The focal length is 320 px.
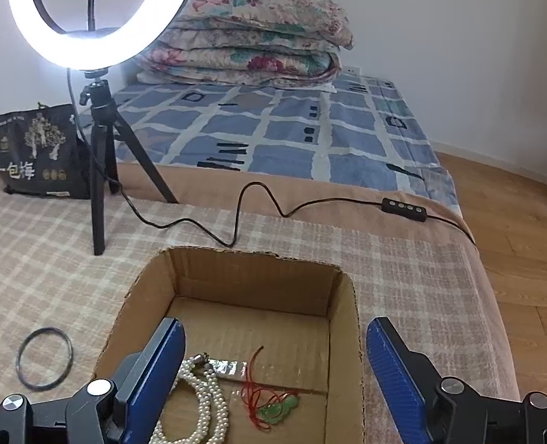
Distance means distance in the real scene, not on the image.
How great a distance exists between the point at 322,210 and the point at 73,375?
35.7 cm

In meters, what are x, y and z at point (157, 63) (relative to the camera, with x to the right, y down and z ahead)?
(-0.391, -0.541, 0.954)

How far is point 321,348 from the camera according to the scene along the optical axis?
26.2 centimetres

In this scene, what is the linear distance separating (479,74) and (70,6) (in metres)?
1.630

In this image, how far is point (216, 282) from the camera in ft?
0.949

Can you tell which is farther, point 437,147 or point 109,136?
point 437,147

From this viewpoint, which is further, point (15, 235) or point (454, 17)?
point (454, 17)

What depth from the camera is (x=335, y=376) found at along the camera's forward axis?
22.8 centimetres

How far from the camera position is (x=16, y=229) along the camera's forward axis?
37.0 centimetres

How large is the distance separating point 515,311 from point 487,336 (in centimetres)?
64.5

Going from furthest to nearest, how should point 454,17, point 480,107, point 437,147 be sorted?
point 437,147 → point 480,107 → point 454,17

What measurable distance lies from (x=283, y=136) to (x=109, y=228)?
421 mm

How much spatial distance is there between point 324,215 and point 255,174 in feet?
0.444

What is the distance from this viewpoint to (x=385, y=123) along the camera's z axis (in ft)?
2.649

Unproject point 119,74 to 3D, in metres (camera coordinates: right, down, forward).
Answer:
(-0.558, -0.543, 0.991)

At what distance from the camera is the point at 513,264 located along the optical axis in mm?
845

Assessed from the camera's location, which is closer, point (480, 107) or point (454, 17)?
point (454, 17)

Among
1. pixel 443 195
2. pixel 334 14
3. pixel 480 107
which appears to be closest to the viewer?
pixel 443 195

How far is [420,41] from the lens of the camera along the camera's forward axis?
1170 millimetres

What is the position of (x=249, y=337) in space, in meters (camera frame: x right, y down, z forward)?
(-0.021, 0.101, 0.270)

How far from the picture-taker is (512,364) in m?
0.253

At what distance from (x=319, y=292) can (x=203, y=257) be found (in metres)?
0.107

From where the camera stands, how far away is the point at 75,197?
16.95 inches
